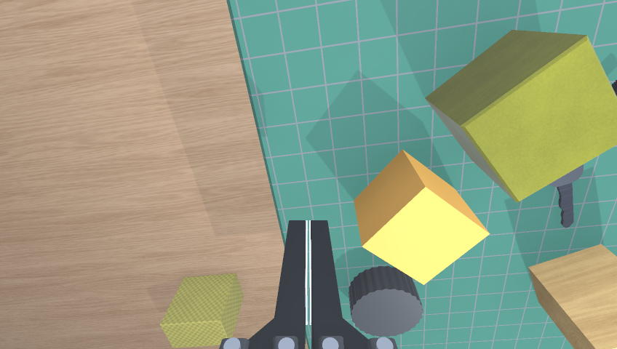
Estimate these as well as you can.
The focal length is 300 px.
Does the cube at [415, 219] appear on the right-hand side relative to the gripper?

yes

How far ahead of the fingertips, in the direction they point, is the block at [580, 296], in cm?

0.9

Find the offset of the cap from the fingertip point, expressed in the gripper frame. Answer in cm. Use signs: + is right and down and forward.

[4.9, 7.3, 2.1]

How much more must the gripper move forward for its fingers to be level with the key, in cm?

3.8

In the left-right direction, how far is the block at [530, 109] from the fingers, in cm? Use signs: + is right.

8.1

